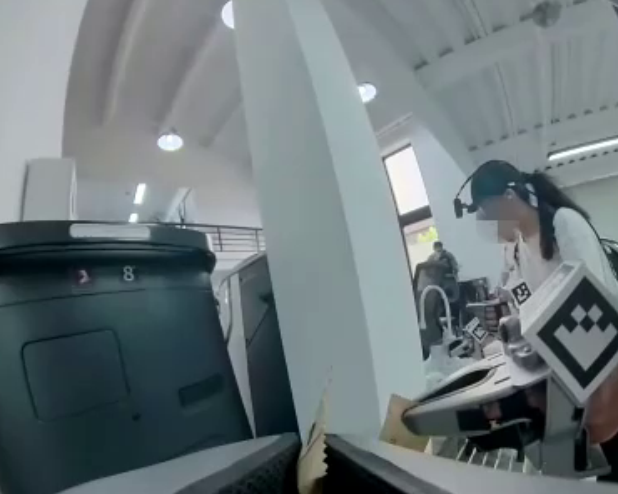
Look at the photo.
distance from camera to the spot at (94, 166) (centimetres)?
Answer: 437.1
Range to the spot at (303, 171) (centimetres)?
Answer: 49.5
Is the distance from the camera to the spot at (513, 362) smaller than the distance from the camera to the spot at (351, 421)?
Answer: yes
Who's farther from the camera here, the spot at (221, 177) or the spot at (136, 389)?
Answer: spot at (221, 177)
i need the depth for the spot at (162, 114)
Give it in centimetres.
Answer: 432.4
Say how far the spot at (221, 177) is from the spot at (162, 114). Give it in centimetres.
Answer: 194.2
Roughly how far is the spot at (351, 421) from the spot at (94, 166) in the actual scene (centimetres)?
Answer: 637.3
